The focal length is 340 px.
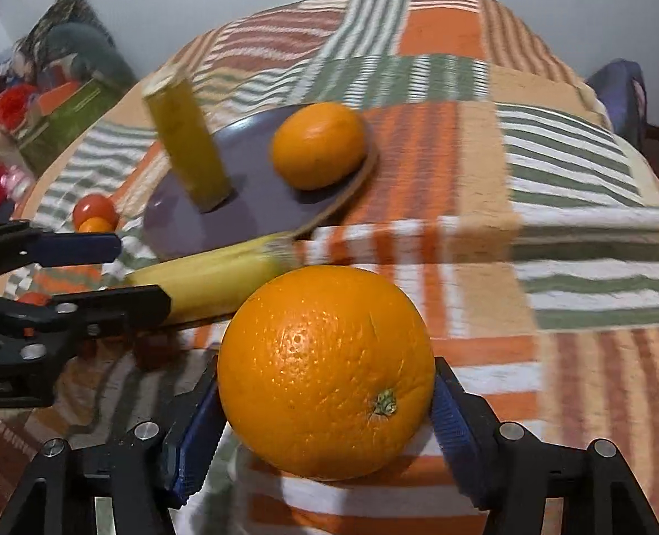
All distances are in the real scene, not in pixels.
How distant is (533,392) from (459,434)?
0.06m

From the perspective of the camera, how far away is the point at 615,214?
132mm

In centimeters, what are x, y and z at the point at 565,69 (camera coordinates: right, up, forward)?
(31.3, 26.5, 31.8)

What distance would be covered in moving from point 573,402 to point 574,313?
45 mm

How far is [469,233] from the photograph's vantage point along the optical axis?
15.9 cm

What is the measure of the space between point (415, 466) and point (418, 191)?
158mm

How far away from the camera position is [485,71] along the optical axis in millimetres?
326

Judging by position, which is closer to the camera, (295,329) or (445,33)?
(295,329)

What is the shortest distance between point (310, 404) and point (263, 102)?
357 mm

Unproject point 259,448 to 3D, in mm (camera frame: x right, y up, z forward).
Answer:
(-20, -51, 86)

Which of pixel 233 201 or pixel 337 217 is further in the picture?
pixel 233 201

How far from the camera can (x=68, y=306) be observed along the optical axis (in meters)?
0.10

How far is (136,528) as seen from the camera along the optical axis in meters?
0.04

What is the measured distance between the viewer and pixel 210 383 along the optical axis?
3.76 inches

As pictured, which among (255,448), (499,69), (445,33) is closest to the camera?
(255,448)

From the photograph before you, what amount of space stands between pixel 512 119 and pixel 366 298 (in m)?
0.24

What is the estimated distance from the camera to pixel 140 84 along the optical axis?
0.44m

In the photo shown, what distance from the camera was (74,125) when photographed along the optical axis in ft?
3.57

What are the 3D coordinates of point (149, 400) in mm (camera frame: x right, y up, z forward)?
(-93, -68, 150)

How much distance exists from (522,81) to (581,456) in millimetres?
403

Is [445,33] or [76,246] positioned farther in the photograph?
[445,33]

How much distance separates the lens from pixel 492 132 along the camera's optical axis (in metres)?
0.23

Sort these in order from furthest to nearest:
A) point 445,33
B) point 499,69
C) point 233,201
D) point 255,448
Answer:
point 445,33, point 499,69, point 233,201, point 255,448
